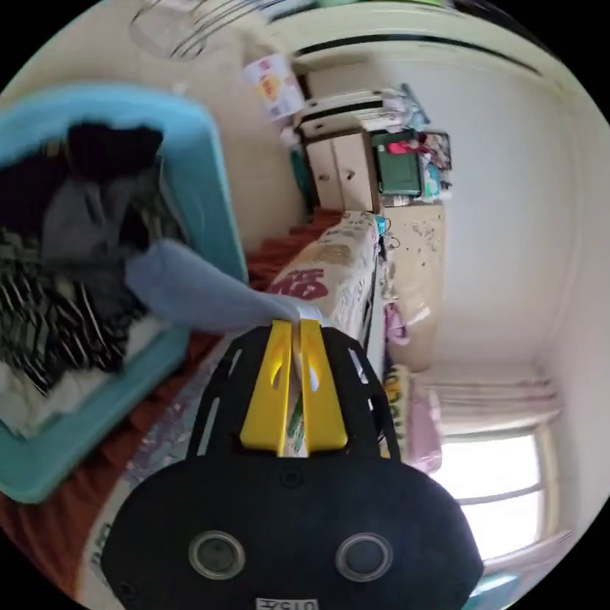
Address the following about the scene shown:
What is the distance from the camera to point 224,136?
2.422 feet

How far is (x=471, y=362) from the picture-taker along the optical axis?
231.5 cm

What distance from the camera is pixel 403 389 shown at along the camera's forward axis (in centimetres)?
179.3

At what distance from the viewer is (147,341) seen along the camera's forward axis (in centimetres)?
31.6

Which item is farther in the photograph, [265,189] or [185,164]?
[265,189]

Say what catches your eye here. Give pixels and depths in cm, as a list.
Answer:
- bedside cabinet (342,172): 130.5 cm
- turquoise laundry basket (213,175): 35.1 cm
- patterned bedspread (324,272): 49.1 cm

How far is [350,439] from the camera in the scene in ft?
0.194

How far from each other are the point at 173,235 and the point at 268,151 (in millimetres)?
1036

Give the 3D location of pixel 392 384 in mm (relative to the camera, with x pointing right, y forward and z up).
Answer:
(884, 1866, -786)

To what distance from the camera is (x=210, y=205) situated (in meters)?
0.384

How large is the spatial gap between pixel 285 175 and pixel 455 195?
163.5 centimetres

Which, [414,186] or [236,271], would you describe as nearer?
[236,271]

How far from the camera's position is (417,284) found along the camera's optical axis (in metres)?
2.084

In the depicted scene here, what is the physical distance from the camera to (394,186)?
1448 millimetres

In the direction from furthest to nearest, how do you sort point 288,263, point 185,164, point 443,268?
point 443,268
point 288,263
point 185,164

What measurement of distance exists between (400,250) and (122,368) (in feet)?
7.279

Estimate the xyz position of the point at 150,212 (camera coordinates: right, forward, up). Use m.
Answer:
(-0.358, 0.376, 0.221)

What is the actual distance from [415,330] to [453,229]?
1.306 m
